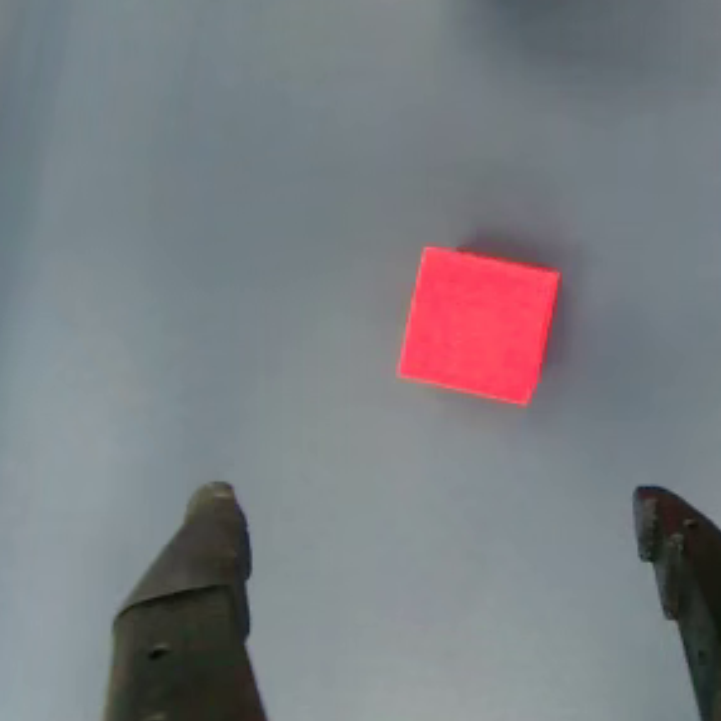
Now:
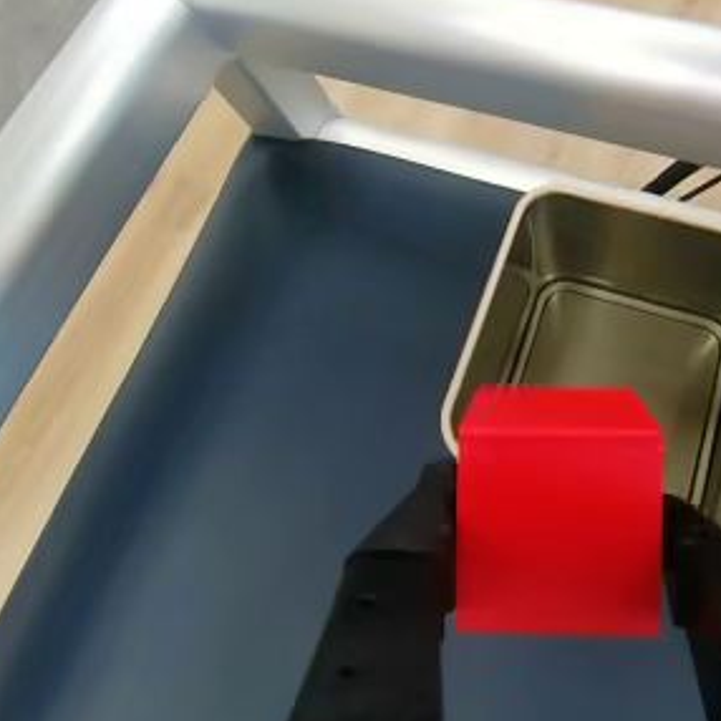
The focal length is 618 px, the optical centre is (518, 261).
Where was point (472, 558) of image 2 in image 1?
moved
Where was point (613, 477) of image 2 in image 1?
moved
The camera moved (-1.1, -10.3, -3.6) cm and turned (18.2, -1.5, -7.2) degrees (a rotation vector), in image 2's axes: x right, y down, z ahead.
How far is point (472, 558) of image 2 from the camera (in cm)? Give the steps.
In image 1: it moved, so can't triangulate
Depth by eye ≈ 11.5 cm
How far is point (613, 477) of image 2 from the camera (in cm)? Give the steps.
In image 1: it moved, so can't triangulate
Depth by eye ≈ 11.2 cm
